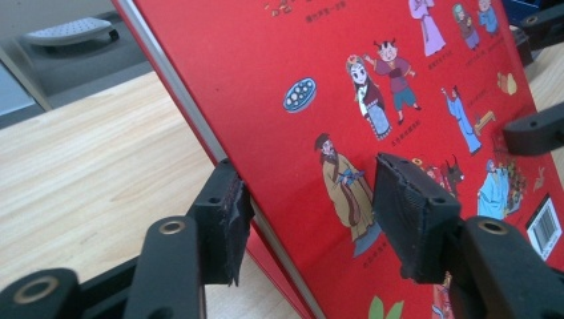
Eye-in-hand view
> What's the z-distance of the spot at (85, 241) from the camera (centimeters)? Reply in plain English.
It's 24.3 cm away.
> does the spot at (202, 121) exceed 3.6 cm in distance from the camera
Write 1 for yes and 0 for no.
1
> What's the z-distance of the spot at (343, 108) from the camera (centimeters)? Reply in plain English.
9.7 cm, roughly.
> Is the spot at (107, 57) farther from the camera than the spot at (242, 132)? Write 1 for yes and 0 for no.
1
